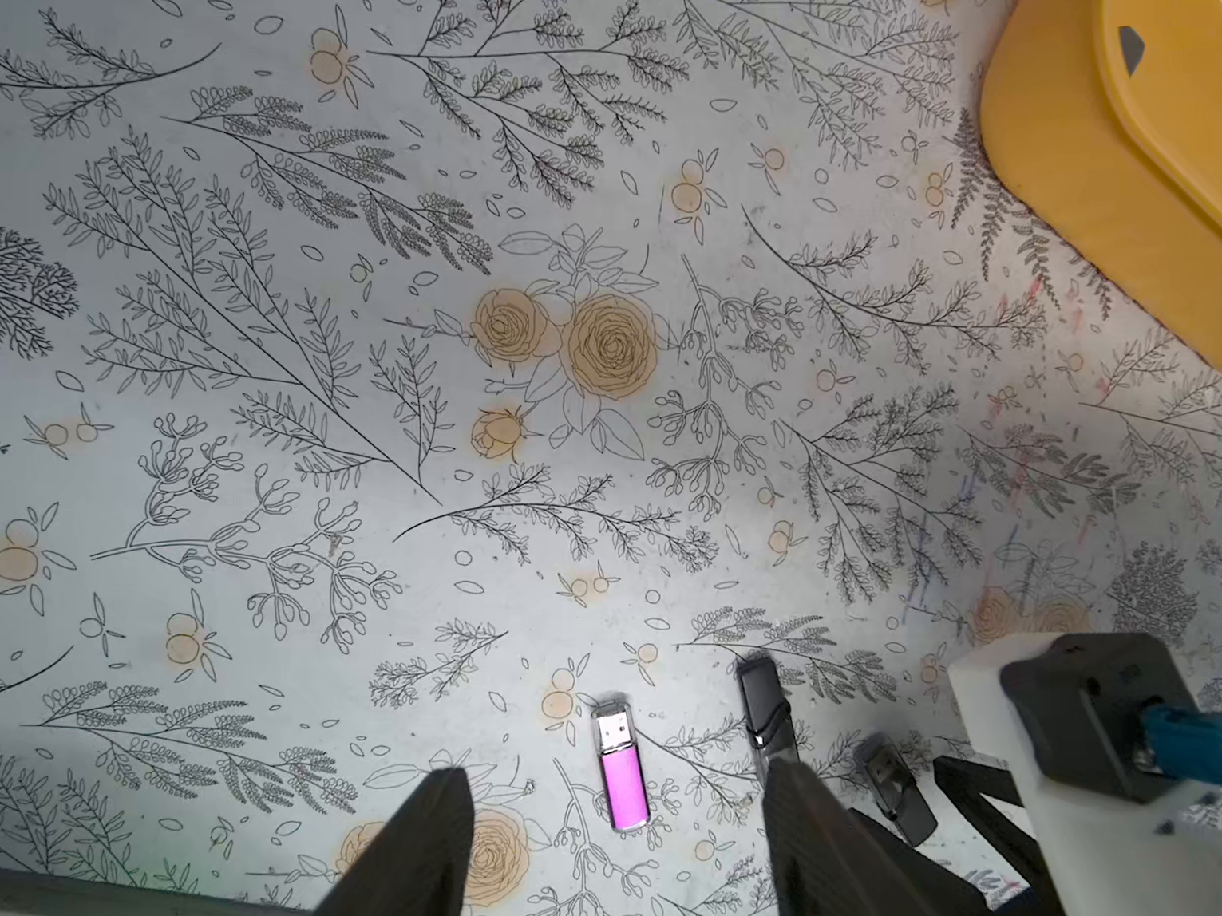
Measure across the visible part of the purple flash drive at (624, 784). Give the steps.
Real size ≈ 5.1 cm
Edges: (608, 703), (633, 829)
Apparent size = √((633 - 608)² + (829 - 703)²) = 128 px
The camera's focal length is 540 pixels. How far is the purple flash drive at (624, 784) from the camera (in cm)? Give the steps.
Depth = focal length × real size / apparent size = 540 × 5.1 / 128 = 21.5 cm
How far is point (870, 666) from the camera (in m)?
0.248
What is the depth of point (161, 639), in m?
0.190
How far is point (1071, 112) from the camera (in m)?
0.198
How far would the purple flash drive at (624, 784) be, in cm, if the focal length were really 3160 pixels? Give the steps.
Depth = focal length × real size / apparent size = 3160 × 5.1 / 128 = 125.9 cm
